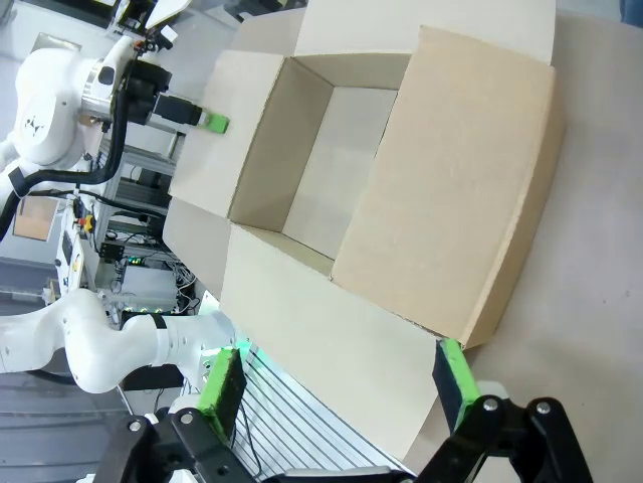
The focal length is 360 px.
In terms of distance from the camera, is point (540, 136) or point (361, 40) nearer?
point (540, 136)

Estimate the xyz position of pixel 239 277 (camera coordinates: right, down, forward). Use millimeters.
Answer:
(-110, 38, 476)

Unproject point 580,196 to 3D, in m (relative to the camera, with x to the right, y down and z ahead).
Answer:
(0.257, -0.052, 0.295)

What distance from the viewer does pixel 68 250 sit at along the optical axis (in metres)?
2.003

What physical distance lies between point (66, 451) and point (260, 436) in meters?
3.302

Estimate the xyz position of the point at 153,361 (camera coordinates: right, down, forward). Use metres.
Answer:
(-0.363, 0.242, 0.699)

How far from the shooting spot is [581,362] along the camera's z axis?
27.3 cm

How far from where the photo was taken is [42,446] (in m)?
2.354

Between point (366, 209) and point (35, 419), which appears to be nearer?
point (366, 209)

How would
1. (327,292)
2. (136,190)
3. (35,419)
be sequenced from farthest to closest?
(35,419), (136,190), (327,292)

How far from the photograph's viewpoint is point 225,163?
488 mm

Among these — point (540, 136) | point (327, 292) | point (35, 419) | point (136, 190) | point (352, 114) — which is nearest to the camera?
point (540, 136)

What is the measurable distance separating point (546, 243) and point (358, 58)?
29.4 cm

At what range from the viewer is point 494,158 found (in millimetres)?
248

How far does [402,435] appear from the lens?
297 millimetres

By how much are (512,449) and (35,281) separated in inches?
211.98

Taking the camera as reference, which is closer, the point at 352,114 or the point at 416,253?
the point at 416,253

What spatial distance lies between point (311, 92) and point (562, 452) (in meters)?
0.517

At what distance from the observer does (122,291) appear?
211.6cm

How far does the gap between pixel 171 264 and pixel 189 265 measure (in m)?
1.738

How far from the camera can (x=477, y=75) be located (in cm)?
25.0

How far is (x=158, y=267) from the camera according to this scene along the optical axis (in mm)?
2272

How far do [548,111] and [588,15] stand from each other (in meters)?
0.227
